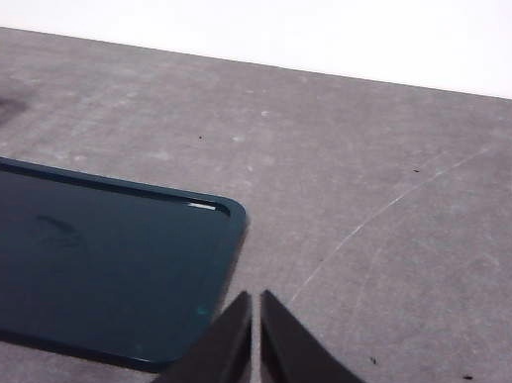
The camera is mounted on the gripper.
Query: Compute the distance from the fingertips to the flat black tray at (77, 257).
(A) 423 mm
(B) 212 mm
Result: B
